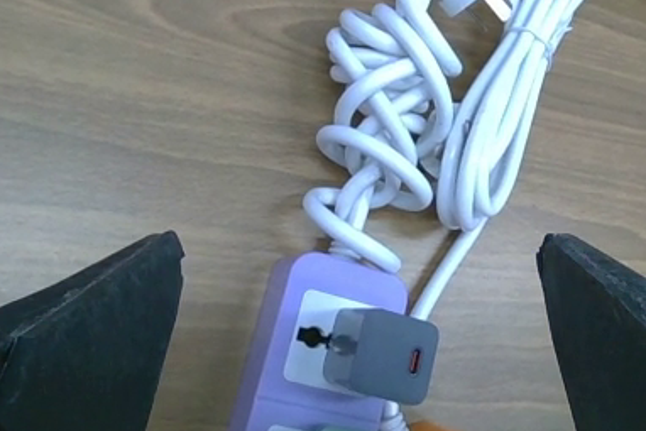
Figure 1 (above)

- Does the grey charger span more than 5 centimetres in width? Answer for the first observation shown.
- Nope.
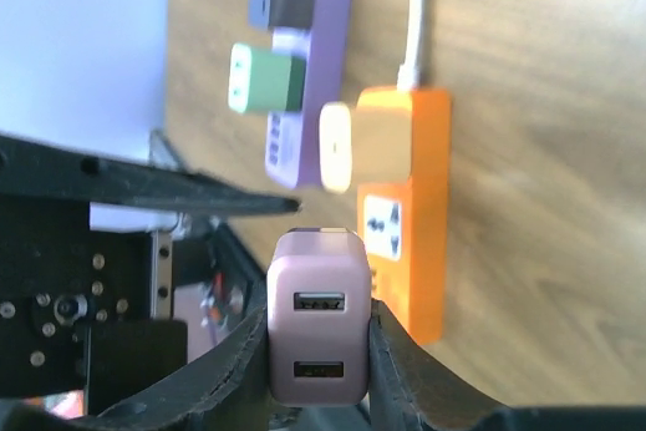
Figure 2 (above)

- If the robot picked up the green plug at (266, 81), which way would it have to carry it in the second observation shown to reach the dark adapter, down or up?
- Up.
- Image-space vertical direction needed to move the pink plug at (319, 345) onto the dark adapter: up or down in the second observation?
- Up.
